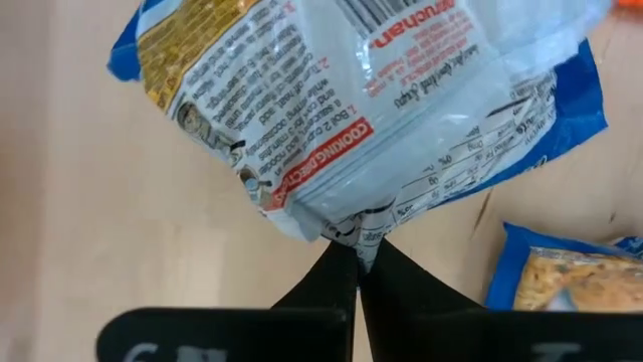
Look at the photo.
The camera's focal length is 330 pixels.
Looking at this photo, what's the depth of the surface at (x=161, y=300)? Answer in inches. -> I'd say 7 in.
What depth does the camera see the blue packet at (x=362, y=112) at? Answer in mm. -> 72 mm from the camera.
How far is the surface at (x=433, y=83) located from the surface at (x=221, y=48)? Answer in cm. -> Somewhere around 5 cm.
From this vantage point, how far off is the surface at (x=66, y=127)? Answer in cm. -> Roughly 16 cm from the viewpoint.
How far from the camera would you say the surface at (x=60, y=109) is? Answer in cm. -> About 16 cm from the camera.
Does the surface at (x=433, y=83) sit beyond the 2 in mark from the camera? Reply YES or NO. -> YES
